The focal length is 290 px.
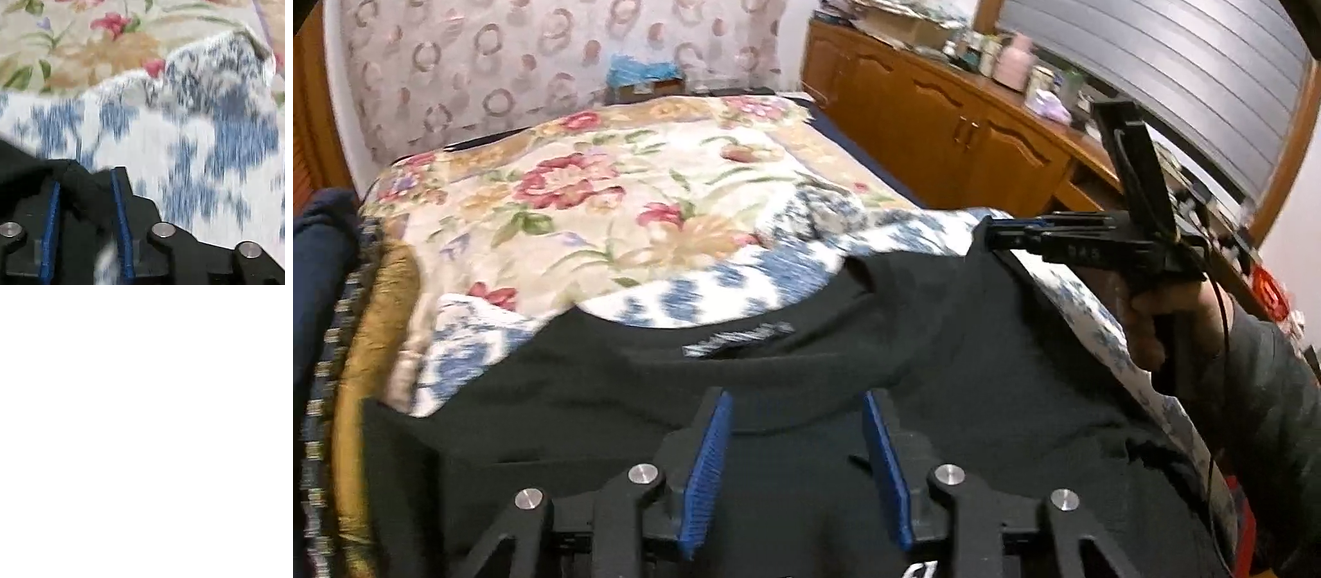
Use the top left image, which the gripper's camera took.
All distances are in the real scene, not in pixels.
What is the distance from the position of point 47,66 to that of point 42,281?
0.507m

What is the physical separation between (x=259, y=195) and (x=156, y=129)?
0.064m

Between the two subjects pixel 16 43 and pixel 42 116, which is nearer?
pixel 42 116

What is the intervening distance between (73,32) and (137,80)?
23.2 cm

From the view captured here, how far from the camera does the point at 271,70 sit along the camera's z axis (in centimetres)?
45.5

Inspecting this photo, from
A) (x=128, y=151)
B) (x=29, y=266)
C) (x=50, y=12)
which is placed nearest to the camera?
(x=29, y=266)

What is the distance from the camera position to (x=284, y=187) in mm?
134

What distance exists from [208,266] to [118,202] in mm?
37

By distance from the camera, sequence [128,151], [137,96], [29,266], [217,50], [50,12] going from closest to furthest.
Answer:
[29,266] → [128,151] → [137,96] → [217,50] → [50,12]

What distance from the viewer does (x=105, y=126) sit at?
151 millimetres

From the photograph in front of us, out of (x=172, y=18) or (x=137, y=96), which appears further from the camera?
(x=172, y=18)

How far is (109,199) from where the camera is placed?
0.109 m

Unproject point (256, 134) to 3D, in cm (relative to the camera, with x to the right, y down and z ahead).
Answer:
(6.3, -0.3, 14.9)

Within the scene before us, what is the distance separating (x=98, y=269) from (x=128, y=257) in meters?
0.044

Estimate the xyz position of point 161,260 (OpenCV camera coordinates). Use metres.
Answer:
(0.006, 0.032, 0.075)

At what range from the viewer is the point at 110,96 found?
0.443 m

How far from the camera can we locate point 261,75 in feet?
1.390

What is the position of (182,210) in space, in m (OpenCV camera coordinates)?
(0.019, 0.031, 0.130)

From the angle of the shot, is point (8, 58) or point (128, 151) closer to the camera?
point (128, 151)

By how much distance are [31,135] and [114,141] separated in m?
0.045

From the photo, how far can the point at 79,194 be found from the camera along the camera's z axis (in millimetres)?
109

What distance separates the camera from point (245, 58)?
0.460 m

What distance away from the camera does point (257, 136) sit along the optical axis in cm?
14.8
